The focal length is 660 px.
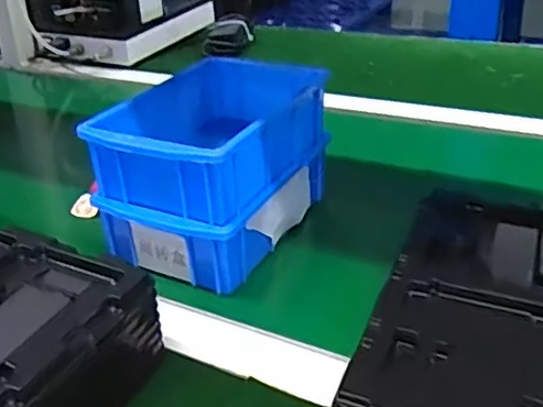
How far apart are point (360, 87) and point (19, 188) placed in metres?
0.589

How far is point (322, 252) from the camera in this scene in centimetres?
61.0

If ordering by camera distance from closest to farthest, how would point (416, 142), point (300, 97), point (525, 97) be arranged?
point (300, 97), point (416, 142), point (525, 97)

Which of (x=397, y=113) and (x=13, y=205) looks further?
(x=13, y=205)

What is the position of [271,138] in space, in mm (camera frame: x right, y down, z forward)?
(0, -51, 517)

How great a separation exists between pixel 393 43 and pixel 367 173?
14.87 inches

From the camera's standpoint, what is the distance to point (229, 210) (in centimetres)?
48.2

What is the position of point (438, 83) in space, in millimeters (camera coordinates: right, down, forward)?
(226, -164, 912)

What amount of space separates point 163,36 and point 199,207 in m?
0.627

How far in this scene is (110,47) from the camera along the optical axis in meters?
0.987

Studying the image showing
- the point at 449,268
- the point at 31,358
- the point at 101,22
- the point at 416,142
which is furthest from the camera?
the point at 101,22

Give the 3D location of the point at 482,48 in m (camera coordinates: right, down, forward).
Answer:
(0.305, -0.224, 0.975)

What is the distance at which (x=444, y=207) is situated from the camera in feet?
1.886

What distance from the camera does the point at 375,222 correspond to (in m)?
0.658

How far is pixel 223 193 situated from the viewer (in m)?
0.474

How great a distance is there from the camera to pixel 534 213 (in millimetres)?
569

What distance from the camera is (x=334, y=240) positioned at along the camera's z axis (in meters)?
0.623

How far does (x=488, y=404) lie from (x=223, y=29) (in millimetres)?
767

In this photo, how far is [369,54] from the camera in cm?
98.5

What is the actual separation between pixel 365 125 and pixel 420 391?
0.368m

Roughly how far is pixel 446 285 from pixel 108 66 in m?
0.677

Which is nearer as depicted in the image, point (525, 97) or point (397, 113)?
point (397, 113)

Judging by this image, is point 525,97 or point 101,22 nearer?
point 525,97
